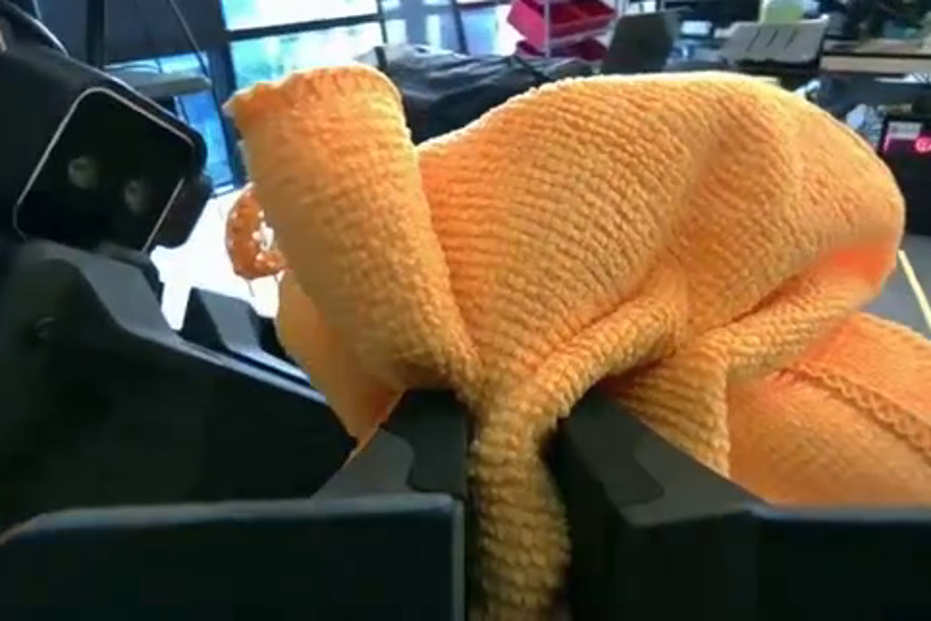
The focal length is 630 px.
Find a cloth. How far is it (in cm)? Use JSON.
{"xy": [511, 432], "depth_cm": 7.9}
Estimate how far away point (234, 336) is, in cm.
15.5
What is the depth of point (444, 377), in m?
0.08
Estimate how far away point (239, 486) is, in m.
0.11
